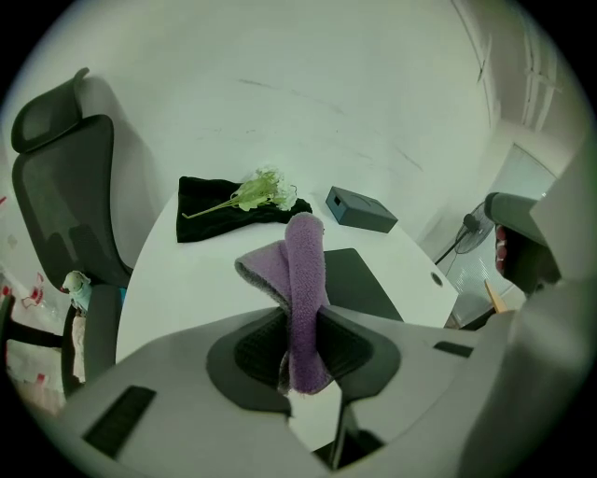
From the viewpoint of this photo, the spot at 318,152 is 17.1 inches away.
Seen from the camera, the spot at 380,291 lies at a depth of 9.9 inches.
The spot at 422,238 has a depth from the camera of 60.1 inches.
